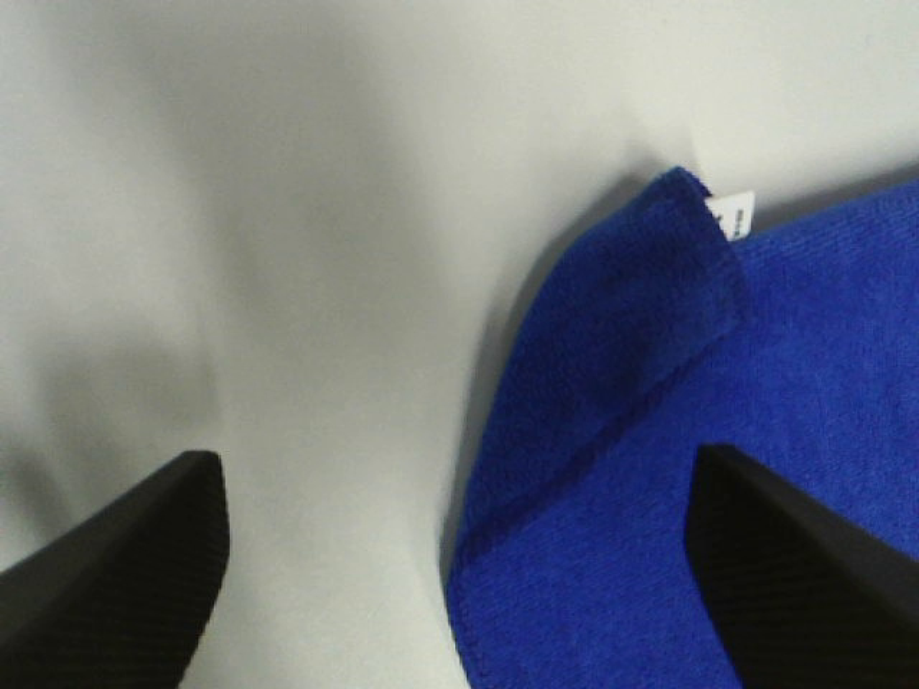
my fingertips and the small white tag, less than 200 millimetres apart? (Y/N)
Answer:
Y
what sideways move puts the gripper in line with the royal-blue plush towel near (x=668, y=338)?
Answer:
45 millimetres to the right
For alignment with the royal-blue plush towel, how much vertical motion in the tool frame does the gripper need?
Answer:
15 millimetres up
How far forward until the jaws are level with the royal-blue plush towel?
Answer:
about 34 millimetres
